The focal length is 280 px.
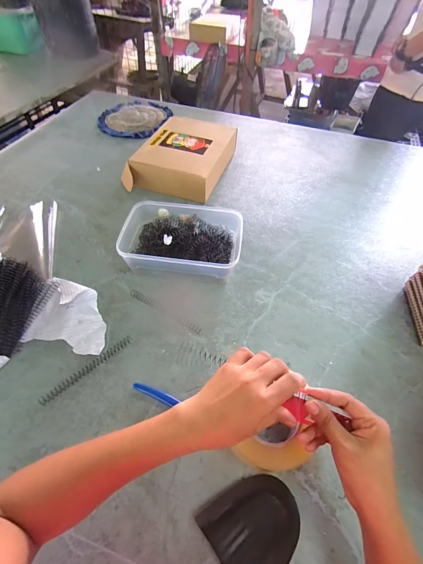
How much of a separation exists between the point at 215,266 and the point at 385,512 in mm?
392

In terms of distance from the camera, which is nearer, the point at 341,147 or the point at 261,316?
the point at 261,316

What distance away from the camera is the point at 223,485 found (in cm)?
37.1

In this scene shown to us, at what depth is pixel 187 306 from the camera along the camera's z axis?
1.731 ft

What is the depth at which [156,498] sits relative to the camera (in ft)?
1.18

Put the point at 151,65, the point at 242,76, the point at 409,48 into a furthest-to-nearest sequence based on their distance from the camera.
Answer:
the point at 151,65 > the point at 242,76 > the point at 409,48

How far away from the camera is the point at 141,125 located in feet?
3.17

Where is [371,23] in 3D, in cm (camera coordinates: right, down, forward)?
(83.9, -135.5, 148.0)

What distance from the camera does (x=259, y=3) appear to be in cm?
142.1

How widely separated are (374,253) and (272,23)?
5.200ft

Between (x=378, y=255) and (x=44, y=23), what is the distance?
8.206 ft

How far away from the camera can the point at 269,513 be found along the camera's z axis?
34.3 cm

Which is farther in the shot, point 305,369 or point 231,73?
point 231,73

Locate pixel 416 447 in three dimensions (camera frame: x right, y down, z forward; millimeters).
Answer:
(295, 238, 406)

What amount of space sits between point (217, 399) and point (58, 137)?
101.4 centimetres

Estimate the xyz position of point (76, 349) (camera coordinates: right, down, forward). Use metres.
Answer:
(-0.227, 0.112, 0.473)

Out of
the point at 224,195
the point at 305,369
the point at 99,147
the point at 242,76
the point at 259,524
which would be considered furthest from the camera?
the point at 242,76

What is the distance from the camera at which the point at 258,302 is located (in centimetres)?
54.1

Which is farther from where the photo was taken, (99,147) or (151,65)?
(151,65)

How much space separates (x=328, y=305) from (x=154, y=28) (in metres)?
2.19

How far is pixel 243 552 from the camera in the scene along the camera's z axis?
319 mm

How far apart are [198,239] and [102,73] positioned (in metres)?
2.10

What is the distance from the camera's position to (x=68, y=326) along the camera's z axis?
49.3cm
